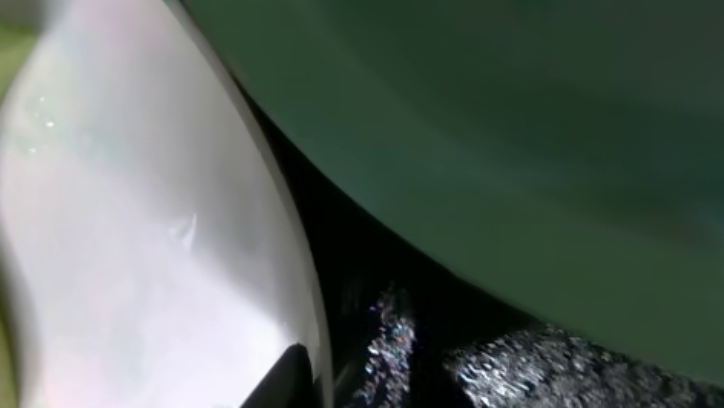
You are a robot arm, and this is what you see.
How far from the camera would you say point (508, 290) is?
=> Roughly 0.066 metres
Can you see whether point (210, 253) or point (422, 167) is farther from the camera?
=> Point (210, 253)
How far is point (434, 23) from where the picture was taken?
=> Roughly 0.072 metres
